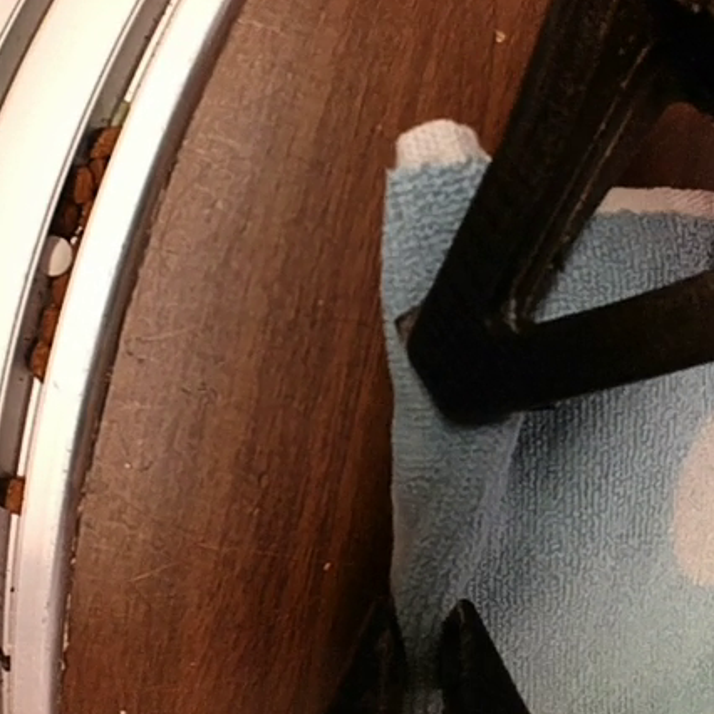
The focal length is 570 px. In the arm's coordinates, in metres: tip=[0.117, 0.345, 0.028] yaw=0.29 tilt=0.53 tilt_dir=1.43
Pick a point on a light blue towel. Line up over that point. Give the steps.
Light blue towel: pixel (664, 545)
Going straight down, the gripper lands at: (423, 624)
Error right in the image ~ 0.057 m
Error up in the image ~ 0.005 m
Image right, in the arm's axes = (cos(yaw), sin(yaw)) = (cos(0.29), sin(0.29)) = (0.958, 0.286)
Image up, in the arm's axes = (-sin(yaw), cos(yaw)) = (-0.286, 0.958)
Move = error right * image right + error up * image up = 0.057 * (0.958, 0.286) + 0.005 * (-0.286, 0.958) = (0.053, 0.021) m
Target = tip + move = (0.117, 0.345) + (0.053, 0.021) = (0.170, 0.366) m
Length of the move = sqrt(0.053**2 + 0.021**2) = 0.057 m
Lined up before the move (within 0.02 m)? 0.057 >= 0.02, so no
